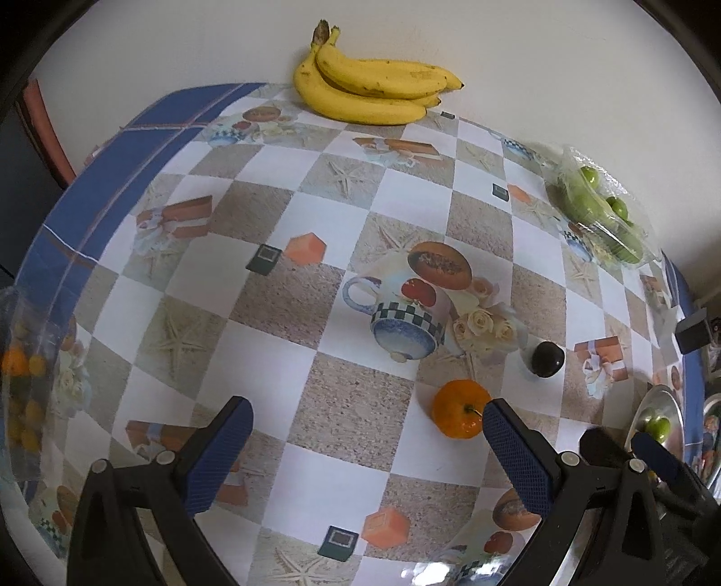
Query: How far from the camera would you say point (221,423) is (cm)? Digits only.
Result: 8.2
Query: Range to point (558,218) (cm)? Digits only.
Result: 25.2
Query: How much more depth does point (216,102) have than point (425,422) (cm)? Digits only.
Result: 11.4
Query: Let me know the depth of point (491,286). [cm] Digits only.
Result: 20.5
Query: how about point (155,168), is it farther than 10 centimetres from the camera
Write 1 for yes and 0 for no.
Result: 1
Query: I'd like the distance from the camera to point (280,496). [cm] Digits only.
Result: 13.6
